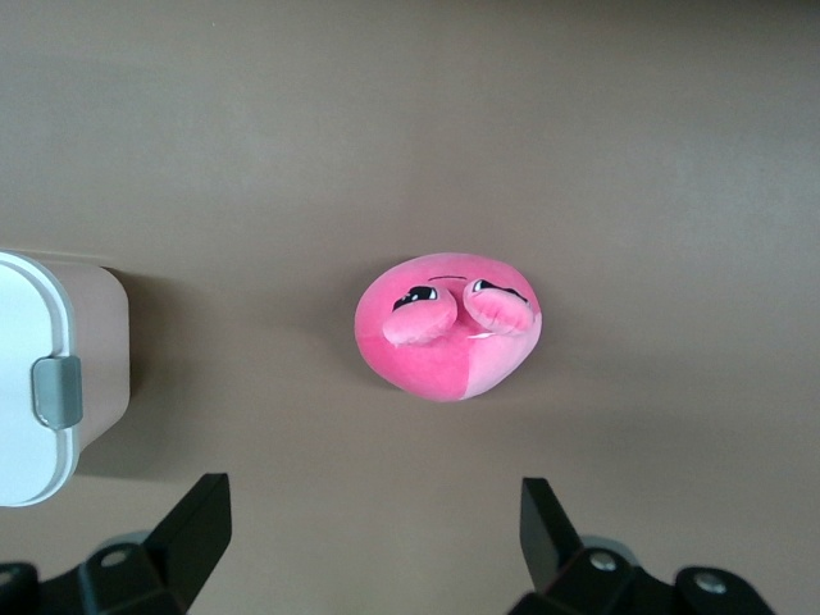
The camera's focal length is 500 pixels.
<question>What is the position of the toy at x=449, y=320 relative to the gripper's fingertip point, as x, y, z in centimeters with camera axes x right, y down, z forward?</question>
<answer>(3.8, -5.1, 21.8)</answer>
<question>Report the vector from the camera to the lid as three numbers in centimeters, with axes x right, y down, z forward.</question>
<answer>(-31.2, 6.9, 41.2)</answer>
